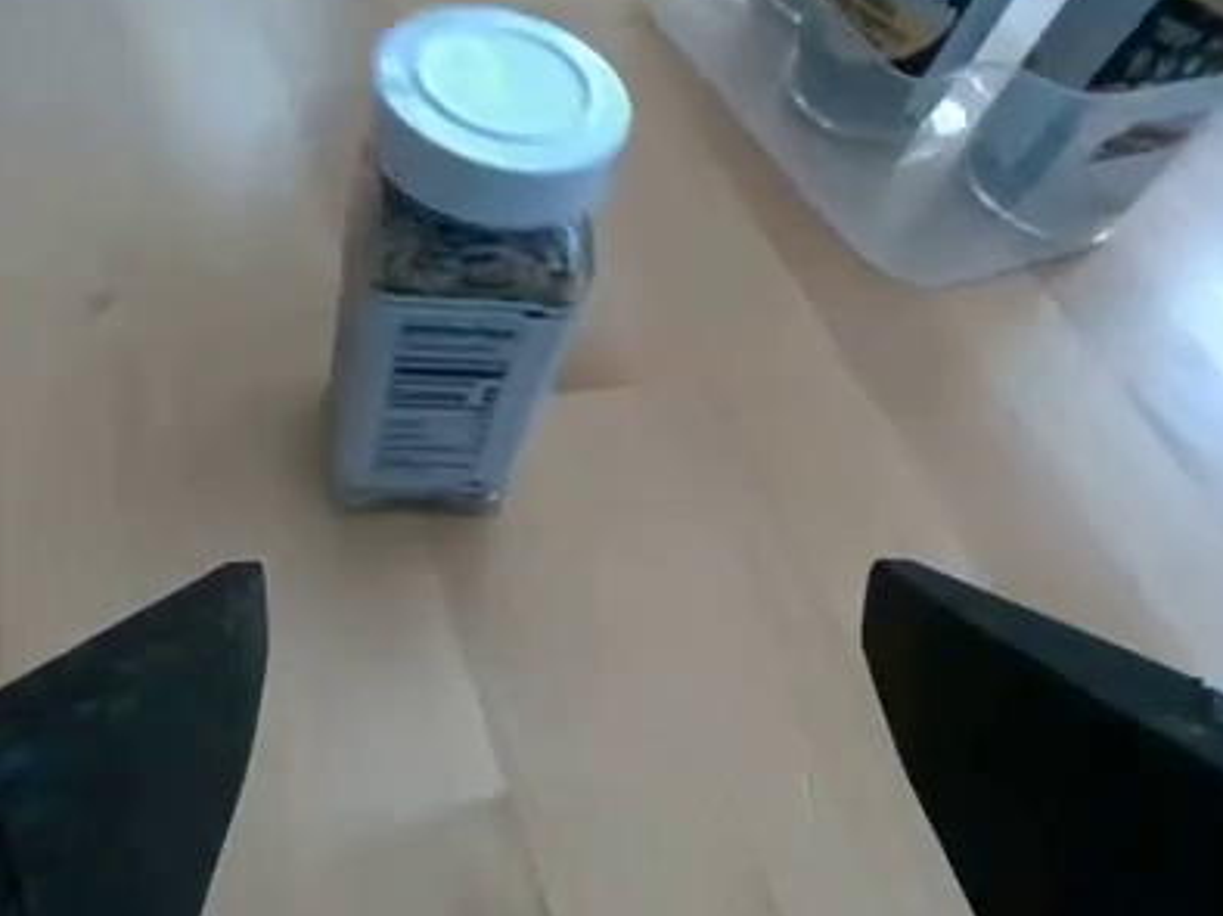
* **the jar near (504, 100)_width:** 5 cm.
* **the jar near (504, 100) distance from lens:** 17 cm.
